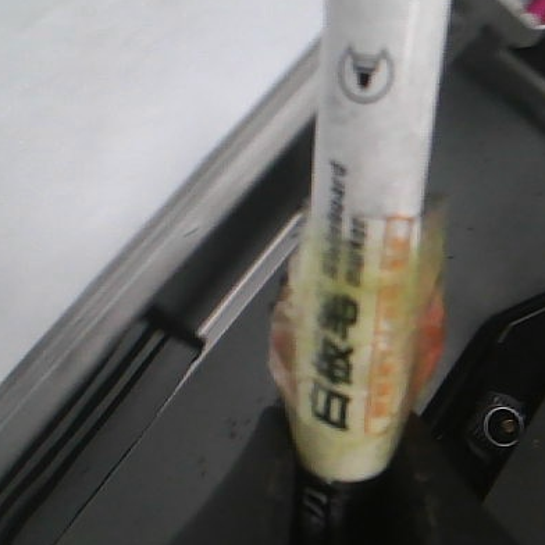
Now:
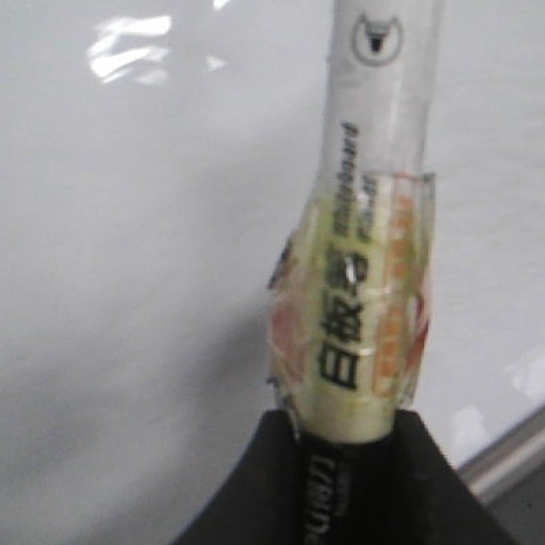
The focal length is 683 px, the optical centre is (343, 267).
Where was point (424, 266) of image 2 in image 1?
moved
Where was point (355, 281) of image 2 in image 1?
moved
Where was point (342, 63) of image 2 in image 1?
moved
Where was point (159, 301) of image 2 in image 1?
out of view
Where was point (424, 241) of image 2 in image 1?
moved
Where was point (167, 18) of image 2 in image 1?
out of view
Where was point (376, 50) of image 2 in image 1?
moved
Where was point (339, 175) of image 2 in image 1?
moved
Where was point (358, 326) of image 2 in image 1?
moved
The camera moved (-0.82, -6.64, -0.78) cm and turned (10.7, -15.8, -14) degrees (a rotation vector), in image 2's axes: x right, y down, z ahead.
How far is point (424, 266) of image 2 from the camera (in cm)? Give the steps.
Match in image 1: it moved, so can't triangulate
Estimated depth ≈ 9.9 cm
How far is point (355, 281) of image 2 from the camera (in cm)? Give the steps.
Match in image 1: it moved, so can't triangulate
Estimated depth ≈ 9.3 cm
